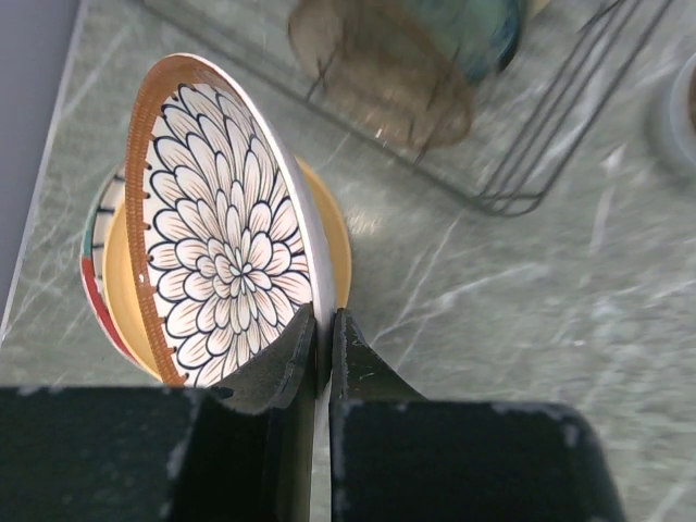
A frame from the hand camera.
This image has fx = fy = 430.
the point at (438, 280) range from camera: 37.7 centimeters.
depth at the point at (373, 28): 28.3 centimeters.
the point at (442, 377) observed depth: 37.6 centimeters.
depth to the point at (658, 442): 36.6 centimeters.
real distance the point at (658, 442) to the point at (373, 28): 41.0 centimeters.
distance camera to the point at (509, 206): 37.4 centimeters.
